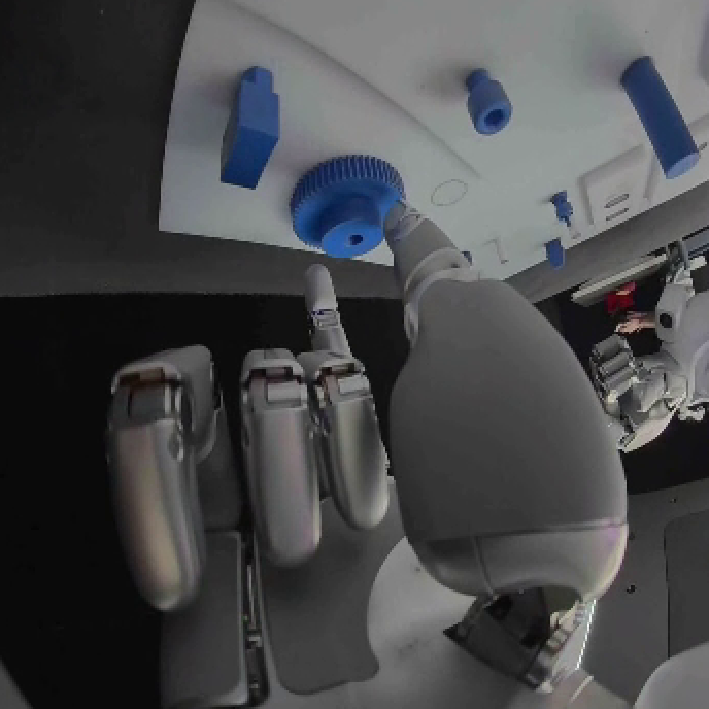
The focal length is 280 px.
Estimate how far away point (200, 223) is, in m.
0.121
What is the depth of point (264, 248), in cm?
16.7
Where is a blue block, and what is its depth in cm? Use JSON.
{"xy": [252, 128], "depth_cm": 6.0}
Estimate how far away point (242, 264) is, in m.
0.176
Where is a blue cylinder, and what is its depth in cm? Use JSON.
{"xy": [489, 108], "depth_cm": 7.0}
